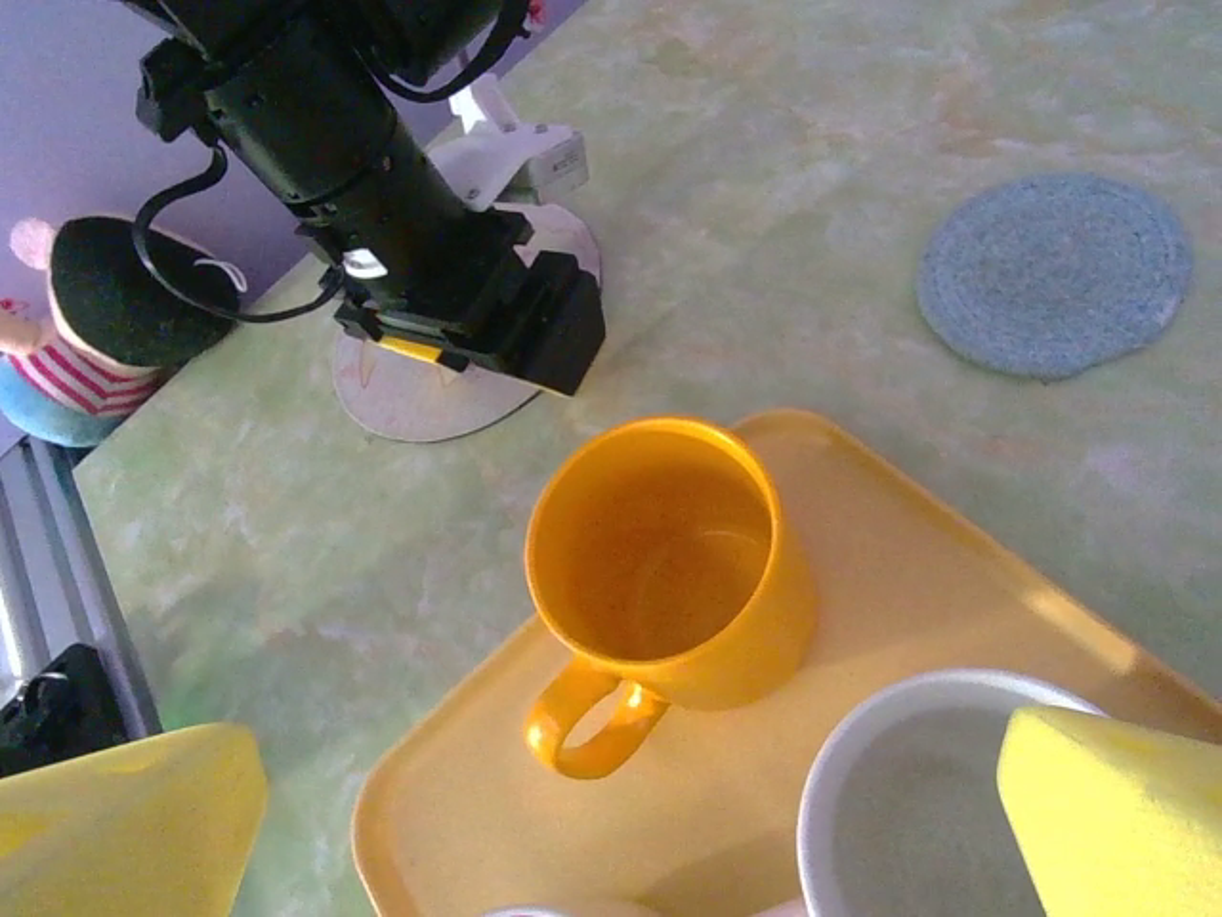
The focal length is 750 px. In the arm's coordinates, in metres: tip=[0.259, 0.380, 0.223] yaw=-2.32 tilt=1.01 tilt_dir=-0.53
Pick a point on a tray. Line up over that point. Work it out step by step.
Tray: pixel (464, 830)
Spot straight below the gripper: (829, 844)
Gap right in the picture ~ -0.143 m
Gap up in the picture ~ 0.010 m
Picture right, in the arm's axes = (cos(yaw), sin(yaw)) = (cos(-2.32), sin(-2.32)) = (-0.681, -0.732)
Picture up, in the arm's axes = (-sin(yaw), cos(yaw)) = (0.732, -0.681)
Move = gap right * picture right + gap up * picture up = -0.143 * (-0.681, -0.732) + 0.010 * (0.732, -0.681) = (0.105, 0.098) m
Goal = tip + move = (0.259, 0.380) + (0.105, 0.098) = (0.364, 0.478) m
Length of the move = sqrt(0.105**2 + 0.098**2) = 0.144 m
Lined up before moving (within 0.02 m)? 0.144 >= 0.02, so no
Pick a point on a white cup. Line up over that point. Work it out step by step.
White cup: pixel (902, 820)
Spot straight below the gripper: (829, 844)
Gap right in the picture ~ 0.026 m
Gap up in the picture ~ 0.006 m
Picture right, in the arm's axes = (cos(yaw), sin(yaw)) = (cos(-2.32), sin(-2.32)) = (-0.681, -0.732)
Picture up, in the arm's axes = (-sin(yaw), cos(yaw)) = (0.732, -0.681)
Move = gap right * picture right + gap up * picture up = 0.026 * (-0.681, -0.732) + 0.006 * (0.732, -0.681) = (-0.013, -0.023) m
Goal = tip + move = (0.259, 0.380) + (-0.013, -0.023) = (0.246, 0.357) m
Length of the move = sqrt((-0.013)**2 + (-0.023)**2) = 0.026 m
Lined up before moving (within 0.02 m)? 0.026 >= 0.02, so no
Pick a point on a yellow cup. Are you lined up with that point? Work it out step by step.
Yellow cup: pixel (669, 574)
Spot straight below the gripper: (829, 844)
Gap right in the picture ~ -0.049 m
Gap up in the picture ~ 0.104 m
Picture right, in the arm's axes = (cos(yaw), sin(yaw)) = (cos(-2.32), sin(-2.32)) = (-0.681, -0.732)
Picture up, in the arm's axes = (-sin(yaw), cos(yaw)) = (0.732, -0.681)
Move = gap right * picture right + gap up * picture up = -0.049 * (-0.681, -0.732) + 0.104 * (0.732, -0.681) = (0.109, -0.035) m
Goal = tip + move = (0.259, 0.380) + (0.109, -0.035) = (0.368, 0.345) m
Length of the move = sqrt(0.109**2 + (-0.035)**2) = 0.114 m
Lined up (within 0.02 m)? 0.114 >= 0.02, so no
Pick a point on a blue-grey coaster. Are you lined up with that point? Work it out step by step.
Blue-grey coaster: pixel (1054, 276)
Spot straight below the gripper: (829, 844)
Gap right in the picture ~ 0.132 m
Gap up in the picture ~ 0.214 m
Picture right, in the arm's axes = (cos(yaw), sin(yaw)) = (cos(-2.32), sin(-2.32)) = (-0.681, -0.732)
Picture up, in the arm's axes = (-sin(yaw), cos(yaw)) = (0.732, -0.681)
Move = gap right * picture right + gap up * picture up = 0.132 * (-0.681, -0.732) + 0.214 * (0.732, -0.681) = (0.067, -0.242) m
Goal = tip + move = (0.259, 0.380) + (0.067, -0.242) = (0.326, 0.138) m
Length of the move = sqrt(0.067**2 + (-0.242)**2) = 0.251 m
Lined up (within 0.02 m)? 0.251 >= 0.02, so no
